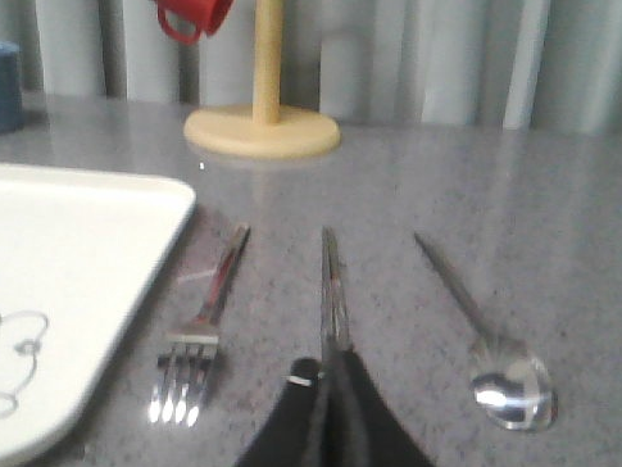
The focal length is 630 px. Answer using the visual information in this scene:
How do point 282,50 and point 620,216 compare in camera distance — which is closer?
point 620,216

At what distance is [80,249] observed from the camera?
1.221ft

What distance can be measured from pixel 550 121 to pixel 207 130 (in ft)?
1.29

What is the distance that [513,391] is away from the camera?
275 mm

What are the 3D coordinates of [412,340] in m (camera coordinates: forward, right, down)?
(0.308, 0.050, 0.052)

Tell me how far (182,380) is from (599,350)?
200 mm

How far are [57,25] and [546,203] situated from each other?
546mm

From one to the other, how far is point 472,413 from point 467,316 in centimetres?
7.7

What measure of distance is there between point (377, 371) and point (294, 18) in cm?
50.4

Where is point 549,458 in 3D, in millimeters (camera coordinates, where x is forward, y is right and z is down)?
(241, 91, 85)

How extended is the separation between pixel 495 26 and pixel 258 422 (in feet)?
1.85

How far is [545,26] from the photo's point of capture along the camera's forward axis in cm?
66.8

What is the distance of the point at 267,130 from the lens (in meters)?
0.60

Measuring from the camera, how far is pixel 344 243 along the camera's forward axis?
407 mm

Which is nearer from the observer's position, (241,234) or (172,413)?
(172,413)

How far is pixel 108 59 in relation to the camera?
730 mm

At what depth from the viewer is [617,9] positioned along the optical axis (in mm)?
658

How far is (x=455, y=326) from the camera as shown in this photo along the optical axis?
1.059 feet

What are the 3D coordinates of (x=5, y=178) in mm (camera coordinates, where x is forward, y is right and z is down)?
(456, -217, -39)

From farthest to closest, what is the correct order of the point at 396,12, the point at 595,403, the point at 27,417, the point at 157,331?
the point at 396,12
the point at 157,331
the point at 595,403
the point at 27,417

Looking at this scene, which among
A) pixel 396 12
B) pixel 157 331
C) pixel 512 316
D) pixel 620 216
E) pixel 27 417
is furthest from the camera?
pixel 396 12

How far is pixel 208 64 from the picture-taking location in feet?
2.33

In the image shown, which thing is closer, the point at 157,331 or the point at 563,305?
the point at 157,331
